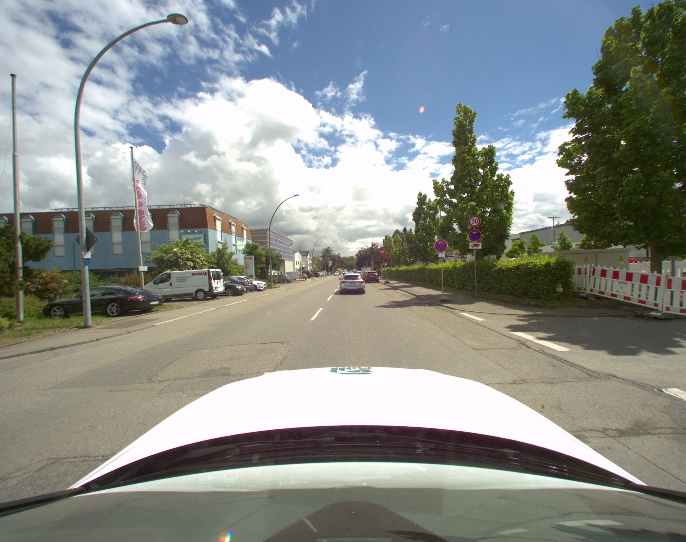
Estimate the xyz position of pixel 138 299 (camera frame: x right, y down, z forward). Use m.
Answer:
(-8.83, 1.26, 10.82)

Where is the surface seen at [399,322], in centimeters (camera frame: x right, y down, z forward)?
(156, 157, 772)

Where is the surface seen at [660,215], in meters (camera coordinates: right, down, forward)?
(8.95, -1.53, 7.34)

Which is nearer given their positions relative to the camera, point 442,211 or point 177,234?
point 442,211

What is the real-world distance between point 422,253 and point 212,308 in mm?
17495

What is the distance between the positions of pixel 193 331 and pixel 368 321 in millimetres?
5126

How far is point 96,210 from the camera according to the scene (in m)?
36.0

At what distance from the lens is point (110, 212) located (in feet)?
113

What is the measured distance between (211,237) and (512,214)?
113ft

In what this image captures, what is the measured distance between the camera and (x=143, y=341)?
21.8ft

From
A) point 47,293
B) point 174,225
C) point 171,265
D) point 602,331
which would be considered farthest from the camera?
point 174,225

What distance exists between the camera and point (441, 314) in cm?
895

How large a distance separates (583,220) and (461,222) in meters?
6.23

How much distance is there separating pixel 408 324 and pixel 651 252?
8.34 m

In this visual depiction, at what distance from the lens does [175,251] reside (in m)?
21.9

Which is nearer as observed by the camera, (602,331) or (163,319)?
(602,331)

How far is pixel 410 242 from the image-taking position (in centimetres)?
2387

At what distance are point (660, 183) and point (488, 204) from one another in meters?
7.21

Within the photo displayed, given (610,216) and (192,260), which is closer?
(610,216)

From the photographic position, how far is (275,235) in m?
64.8

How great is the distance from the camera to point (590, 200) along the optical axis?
845cm

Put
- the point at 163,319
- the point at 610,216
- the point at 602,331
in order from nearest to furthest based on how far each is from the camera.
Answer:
the point at 602,331
the point at 610,216
the point at 163,319

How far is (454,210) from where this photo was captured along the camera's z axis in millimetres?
14330
